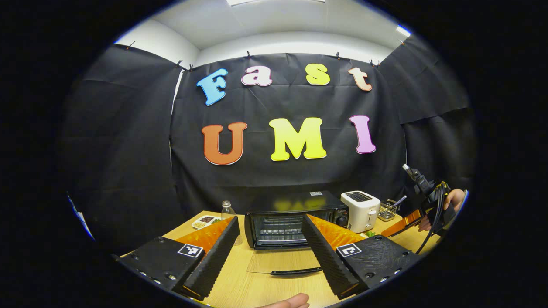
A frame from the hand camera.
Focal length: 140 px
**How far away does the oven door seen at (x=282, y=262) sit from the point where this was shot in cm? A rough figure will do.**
31

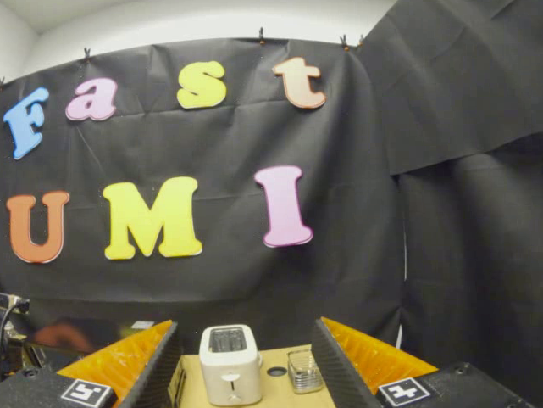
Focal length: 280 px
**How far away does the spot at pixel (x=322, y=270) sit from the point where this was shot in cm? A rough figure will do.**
93

